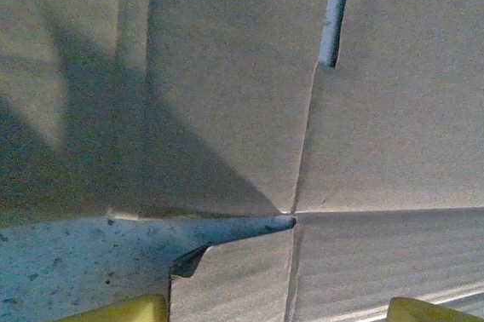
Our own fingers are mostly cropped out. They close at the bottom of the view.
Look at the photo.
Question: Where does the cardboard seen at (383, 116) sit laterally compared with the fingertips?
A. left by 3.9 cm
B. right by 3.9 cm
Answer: B

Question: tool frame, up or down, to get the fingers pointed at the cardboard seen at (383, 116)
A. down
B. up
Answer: B

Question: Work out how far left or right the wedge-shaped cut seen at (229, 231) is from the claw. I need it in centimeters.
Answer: Left by 1.5 cm.

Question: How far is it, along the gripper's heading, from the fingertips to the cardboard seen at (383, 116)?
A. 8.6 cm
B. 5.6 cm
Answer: B

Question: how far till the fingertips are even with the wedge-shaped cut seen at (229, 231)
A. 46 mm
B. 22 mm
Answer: B

